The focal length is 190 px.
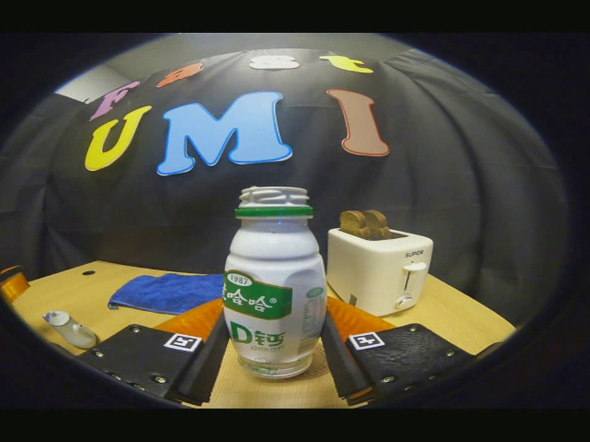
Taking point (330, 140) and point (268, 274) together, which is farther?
point (330, 140)

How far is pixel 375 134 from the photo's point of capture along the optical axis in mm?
448

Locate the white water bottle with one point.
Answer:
(273,289)

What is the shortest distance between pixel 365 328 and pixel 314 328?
33 millimetres

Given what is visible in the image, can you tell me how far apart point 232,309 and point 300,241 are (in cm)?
5.6

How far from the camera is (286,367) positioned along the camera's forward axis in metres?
0.09

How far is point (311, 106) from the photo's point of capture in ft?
1.39

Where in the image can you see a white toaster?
(380, 269)

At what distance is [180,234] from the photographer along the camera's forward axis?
0.42 m

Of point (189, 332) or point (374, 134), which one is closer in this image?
point (189, 332)

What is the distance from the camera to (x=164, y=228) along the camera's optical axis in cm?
41.7

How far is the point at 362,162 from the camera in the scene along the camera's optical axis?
1.493 feet

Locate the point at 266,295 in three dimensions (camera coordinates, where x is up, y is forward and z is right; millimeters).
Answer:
(-39, 80, -12)

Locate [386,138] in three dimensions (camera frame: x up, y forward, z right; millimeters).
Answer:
(292, 453, 300)

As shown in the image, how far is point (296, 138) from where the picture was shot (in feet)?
1.41

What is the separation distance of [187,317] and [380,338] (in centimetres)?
11.3

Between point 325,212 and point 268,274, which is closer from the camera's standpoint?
point 268,274

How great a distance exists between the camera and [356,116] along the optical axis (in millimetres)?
438

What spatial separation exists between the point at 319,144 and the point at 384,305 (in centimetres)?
42.5
